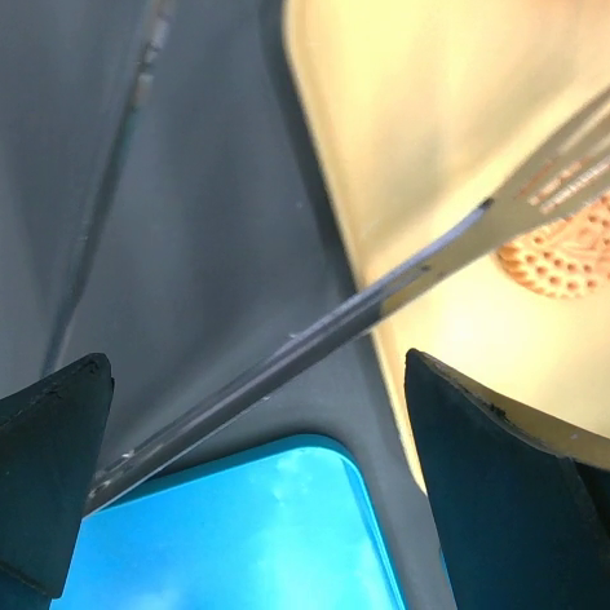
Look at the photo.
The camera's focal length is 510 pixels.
Q: How far past the fingertips, in the pointing direction, is the thin metal utensil @ (349, 319) (cm)? Format: JSON
A: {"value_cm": 3.5}
Q: Tell me if the yellow tray @ (414, 145) is further right than the fingers. Format: JSON
A: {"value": true}
Q: Does reaching the thin metal utensil @ (349, 319) mean moving the hand left or right? Format: JSON
A: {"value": "right"}
Q: Forward distance along the gripper's axis, fingertips to the yellow tray @ (414, 145) (cm)? Format: JSON
A: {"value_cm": 7.0}
